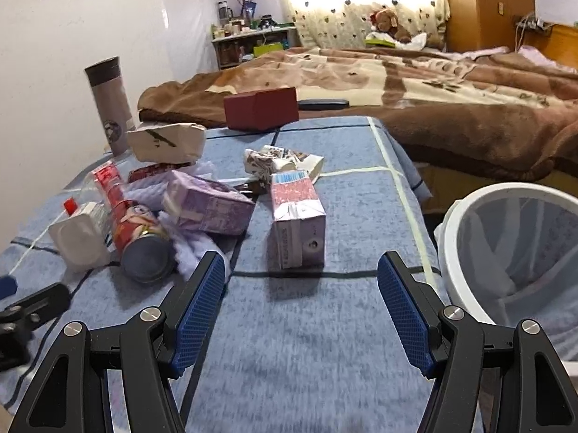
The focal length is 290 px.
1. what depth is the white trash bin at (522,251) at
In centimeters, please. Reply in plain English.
Relative to the camera, the white trash bin at (522,251) sits at a depth of 28.2 centimeters.
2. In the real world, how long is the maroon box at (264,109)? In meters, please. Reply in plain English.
In the real world, the longest dimension of the maroon box at (264,109) is about 0.134 meters.
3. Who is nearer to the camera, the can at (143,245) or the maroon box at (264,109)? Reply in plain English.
Checking the can at (143,245) against the maroon box at (264,109), the one with less depth is the can.
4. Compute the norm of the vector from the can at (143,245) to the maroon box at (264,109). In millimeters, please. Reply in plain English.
From the can at (143,245) to the maroon box at (264,109) it is 325 millimeters.
